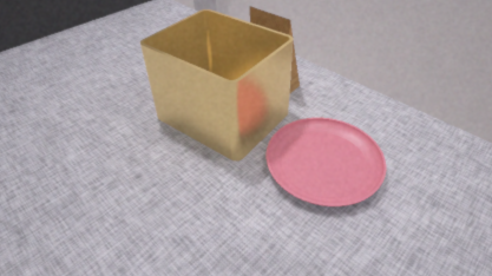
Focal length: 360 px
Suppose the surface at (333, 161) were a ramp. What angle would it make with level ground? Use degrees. 0
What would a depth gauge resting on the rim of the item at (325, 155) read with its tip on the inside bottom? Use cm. 1.4
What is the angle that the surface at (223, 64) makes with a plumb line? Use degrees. 0
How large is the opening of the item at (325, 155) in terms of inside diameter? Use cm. 18.0
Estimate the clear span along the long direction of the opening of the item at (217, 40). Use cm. 19.0
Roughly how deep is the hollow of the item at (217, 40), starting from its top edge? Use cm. 15.1
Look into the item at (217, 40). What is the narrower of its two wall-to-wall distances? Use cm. 15.3
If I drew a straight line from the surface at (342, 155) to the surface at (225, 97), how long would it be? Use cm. 22.2
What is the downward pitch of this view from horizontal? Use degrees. 44
